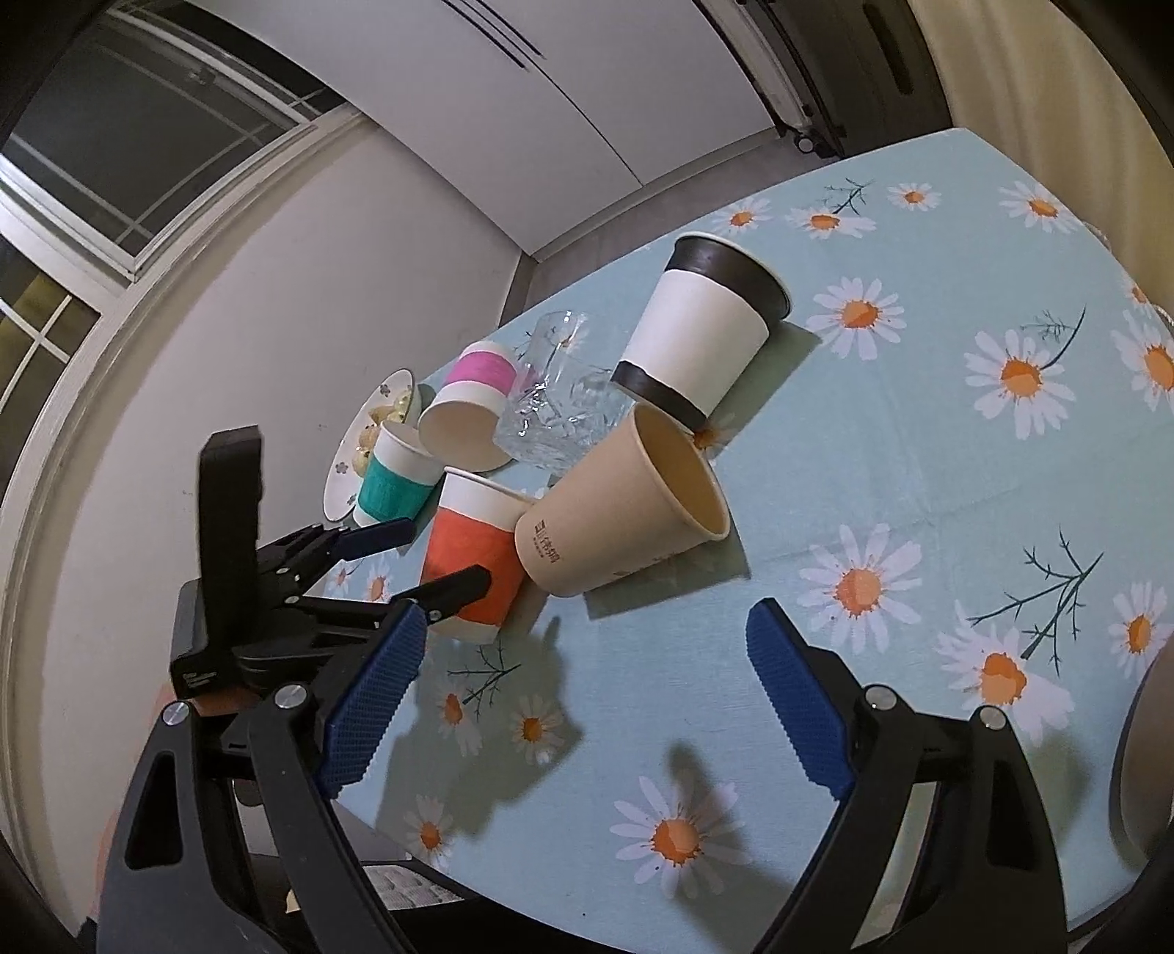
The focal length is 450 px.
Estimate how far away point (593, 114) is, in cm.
101.5
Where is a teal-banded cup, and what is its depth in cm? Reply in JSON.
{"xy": [401, 478], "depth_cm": 35.7}
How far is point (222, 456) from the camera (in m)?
0.13
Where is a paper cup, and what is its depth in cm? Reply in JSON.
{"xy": [642, 498], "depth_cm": 17.4}
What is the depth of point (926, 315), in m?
0.17
